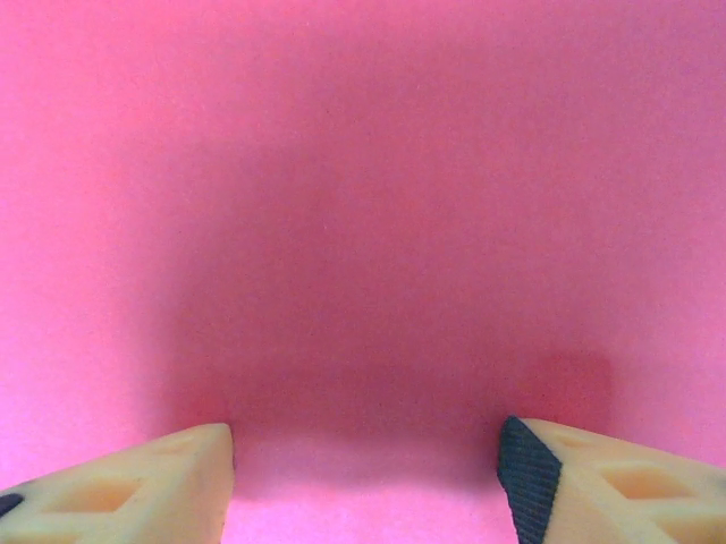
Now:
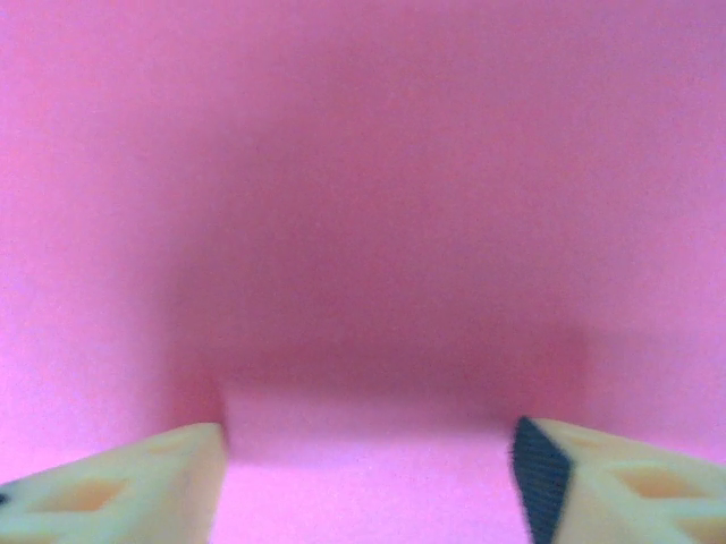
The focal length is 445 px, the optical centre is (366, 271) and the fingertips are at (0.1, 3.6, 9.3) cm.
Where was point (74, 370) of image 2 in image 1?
[77, 380]
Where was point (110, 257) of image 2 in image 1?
[117, 266]
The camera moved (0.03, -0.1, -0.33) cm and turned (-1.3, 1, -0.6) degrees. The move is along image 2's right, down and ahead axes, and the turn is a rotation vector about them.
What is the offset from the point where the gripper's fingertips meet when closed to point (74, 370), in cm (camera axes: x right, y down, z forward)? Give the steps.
Match in image 1: (77, 380)
Lens distortion: small
Without the rotation = (77, 380) rotated by (1.3, -1, 0.6) degrees = (66, 367)
Parallax in x = 66 - 74 = -8 px, too small to triangulate
Depth by eye ~ 9.7 cm
Right of the camera = (x - centre x) * depth / focal length = (74 - 366) * 9.7 / 445 = -6.4 cm
Down from the camera = (y - centre y) * depth / focal length = (370 - 271) * 9.7 / 445 = 2.2 cm
Offset = (right, down, depth) - fingertips = (-6.4, 2.2, 9.7) - (0.1, 3.6, 9.3) = (-6.5, -1.4, 0.4) cm
Between the fingers? no
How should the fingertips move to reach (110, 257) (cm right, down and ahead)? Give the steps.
Match in image 1: (117, 266)
Lens distortion: small
Without the rotation = (117, 266) rotated by (1.3, -1, 0.6) degrees = (107, 253)
Parallax in y = 253 - 257 = -4 px, too small to triangulate
Depth by eye ~ 9.1 cm
Right of the camera = (x - centre x) * depth / focal length = (110 - 366) * 9.1 / 445 = -5.2 cm
Down from the camera = (y - centre y) * depth / focal length = (257 - 271) * 9.1 / 445 = -0.3 cm
Offset = (right, down, depth) - fingertips = (-5.2, -0.3, 9.1) - (0.1, 3.6, 9.3) = (-5.3, -3.9, -0.2) cm
Between the fingers? no
